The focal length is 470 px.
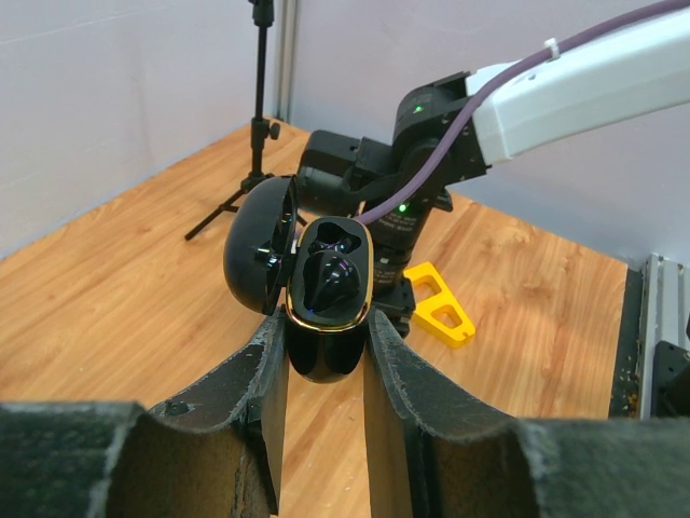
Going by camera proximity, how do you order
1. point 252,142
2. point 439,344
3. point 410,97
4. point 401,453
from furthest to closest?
point 252,142
point 439,344
point 410,97
point 401,453

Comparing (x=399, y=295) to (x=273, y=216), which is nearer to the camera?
(x=273, y=216)

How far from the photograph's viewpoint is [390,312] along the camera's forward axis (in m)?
0.44

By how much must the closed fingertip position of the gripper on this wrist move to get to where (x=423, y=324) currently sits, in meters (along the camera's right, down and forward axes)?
(0.101, 0.062, 0.428)

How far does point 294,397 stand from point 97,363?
21.0 cm

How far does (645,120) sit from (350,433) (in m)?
0.61

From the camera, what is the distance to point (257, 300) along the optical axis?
4.39 inches

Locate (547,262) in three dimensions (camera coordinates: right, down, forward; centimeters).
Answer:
(30.8, 0.6, 71.6)

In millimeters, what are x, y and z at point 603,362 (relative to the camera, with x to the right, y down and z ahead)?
(321, 128, 584)

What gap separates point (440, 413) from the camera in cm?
7.3

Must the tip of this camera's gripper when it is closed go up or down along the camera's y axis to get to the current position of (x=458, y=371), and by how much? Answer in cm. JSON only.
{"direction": "down", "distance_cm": 11.1}

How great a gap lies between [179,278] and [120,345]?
11.4cm

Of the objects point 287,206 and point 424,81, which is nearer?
point 287,206

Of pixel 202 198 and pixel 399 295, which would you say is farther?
pixel 202 198

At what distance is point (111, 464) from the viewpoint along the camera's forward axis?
0.03 meters

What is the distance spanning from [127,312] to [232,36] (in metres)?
0.49

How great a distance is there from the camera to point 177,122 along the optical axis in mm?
732

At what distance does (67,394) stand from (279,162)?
19.57 inches

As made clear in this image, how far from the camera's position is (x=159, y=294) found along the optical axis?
557 mm

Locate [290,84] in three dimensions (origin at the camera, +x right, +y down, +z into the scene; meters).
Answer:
(-0.109, -0.348, 0.931)

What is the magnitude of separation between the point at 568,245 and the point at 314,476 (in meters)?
0.56

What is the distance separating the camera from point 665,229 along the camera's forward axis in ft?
2.43

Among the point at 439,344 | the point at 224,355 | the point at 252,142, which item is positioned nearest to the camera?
the point at 224,355

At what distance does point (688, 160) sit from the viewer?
2.223 feet

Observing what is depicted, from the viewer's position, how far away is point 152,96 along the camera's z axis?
0.67m

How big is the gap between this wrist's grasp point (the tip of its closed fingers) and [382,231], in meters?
0.26

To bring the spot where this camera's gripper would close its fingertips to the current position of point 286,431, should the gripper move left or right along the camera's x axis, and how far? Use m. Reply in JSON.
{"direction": "left", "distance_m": 0.052}
